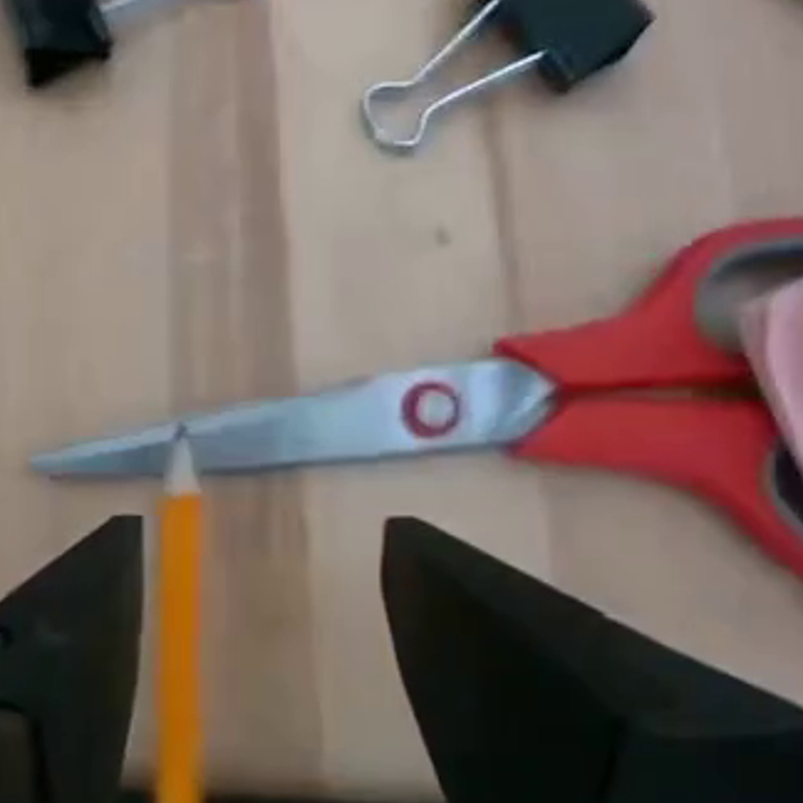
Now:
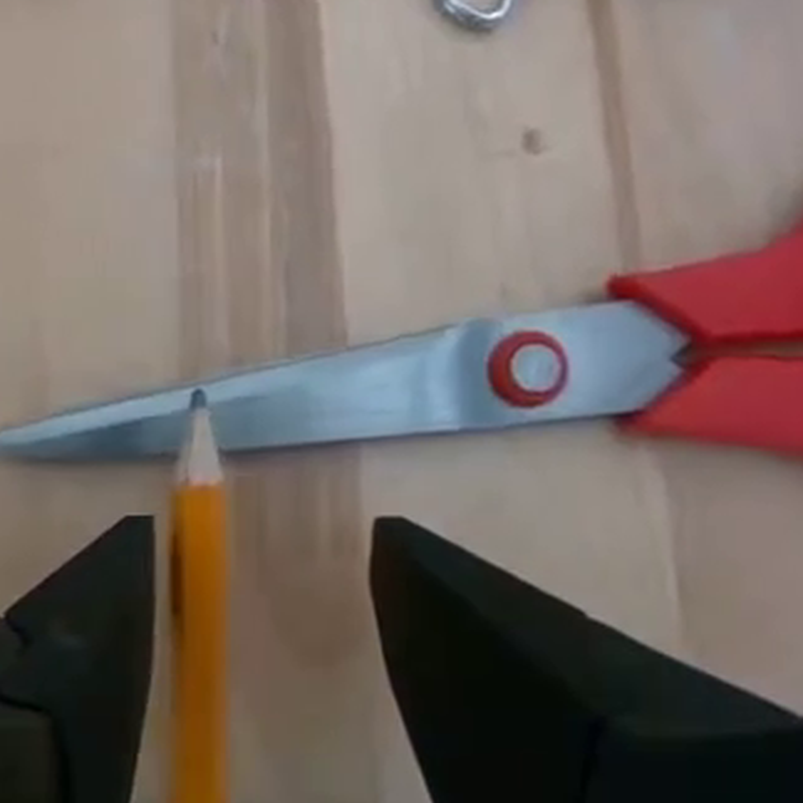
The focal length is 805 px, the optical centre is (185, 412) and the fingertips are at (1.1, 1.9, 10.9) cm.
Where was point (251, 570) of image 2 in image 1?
[221, 563]
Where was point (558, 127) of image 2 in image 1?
[461, 225]
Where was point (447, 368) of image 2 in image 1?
[369, 408]
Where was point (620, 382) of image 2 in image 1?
[499, 420]
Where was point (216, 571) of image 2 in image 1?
[195, 566]
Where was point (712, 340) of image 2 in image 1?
[570, 388]
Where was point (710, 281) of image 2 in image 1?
[568, 343]
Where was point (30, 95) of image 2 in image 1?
[64, 207]
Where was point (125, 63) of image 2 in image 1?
[134, 184]
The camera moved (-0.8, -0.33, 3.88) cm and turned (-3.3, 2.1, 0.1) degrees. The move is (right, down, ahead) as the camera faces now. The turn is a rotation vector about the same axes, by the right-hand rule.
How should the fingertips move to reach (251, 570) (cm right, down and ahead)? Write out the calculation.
Match in image 1: (221, 563)
Lens distortion: small
With the camera's turn undone = (221, 563) rotated by (3.3, -2.1, -0.1) degrees = (191, 515)
Disparity in x = 191 - 251 = -60 px
Pixels from centre = 191 - 185 = 6 px
Depth = (focal length × move right - pixels from centre × move ahead) / disparity = (805 × (-0.8) - 6 × 3.88) / (-60) = (-644 - 23.28) / (-60) = -667.28 / (-60) = 11.1 cm
Right of the camera = (x - centre x) × depth / focal length = (251 - 185) × 11.1 / 805 = 0.9 cm
Down from the camera = (y - centre y) × depth / focal length = (570 - 412) × 11.1 / 805 = 2.2 cm
Offset = (right, down, depth) - fingertips = (0.9, 2.2, 11.1) - (1.1, 1.9, 10.9) = (-0.2, 0.3, 0.2) cm
Between the fingers? yes
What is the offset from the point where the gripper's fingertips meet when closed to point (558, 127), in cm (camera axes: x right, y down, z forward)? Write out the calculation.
Match in image 1: (461, 225)
Lens distortion: small
With the camera's turn undone = (461, 225) rotated by (3.3, -2.1, -0.1) degrees = (432, 177)
Disparity in x = 432 - 558 = -126 px
Pixels from centre = 432 - 185 = 247 px
Depth = (focal length × move right - pixels from centre × move ahead) / disparity = (805 × (-0.8) - 247 × 3.88) / (-126) = (-644 - 958.36) / (-126) = -1602.36 / (-126) = 12.7 cm
Right of the camera = (x - centre x) × depth / focal length = (558 - 185) × 12.7 / 805 = 5.9 cm
Down from the camera = (y - centre y) × depth / focal length = (127 - 412) × 12.7 / 805 = -4.5 cm
Offset = (right, down, depth) - fingertips = (5.9, -4.5, 12.7) - (1.1, 1.9, 10.9) = (4.8, -6.4, 1.8) cm
Between the fingers? no
